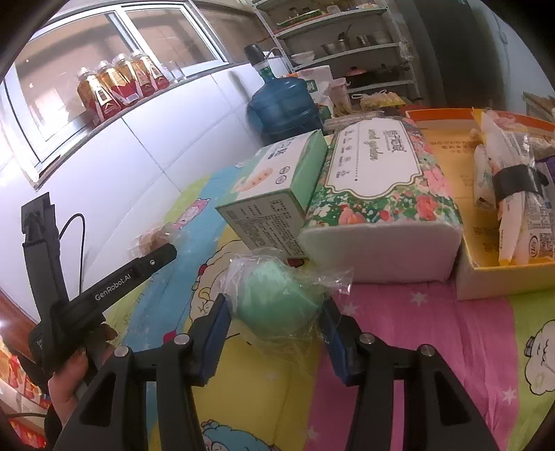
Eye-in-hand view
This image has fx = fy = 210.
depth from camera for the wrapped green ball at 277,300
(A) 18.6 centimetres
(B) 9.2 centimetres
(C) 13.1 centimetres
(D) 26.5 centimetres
B

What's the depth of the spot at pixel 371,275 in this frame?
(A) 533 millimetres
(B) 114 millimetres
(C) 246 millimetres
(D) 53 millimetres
B

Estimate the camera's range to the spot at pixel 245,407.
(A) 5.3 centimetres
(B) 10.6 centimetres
B

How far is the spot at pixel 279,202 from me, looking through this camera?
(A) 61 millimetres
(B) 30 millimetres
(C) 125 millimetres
C

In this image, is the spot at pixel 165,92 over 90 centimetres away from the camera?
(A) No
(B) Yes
A

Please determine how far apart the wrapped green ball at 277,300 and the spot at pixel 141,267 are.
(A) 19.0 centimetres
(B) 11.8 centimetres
B

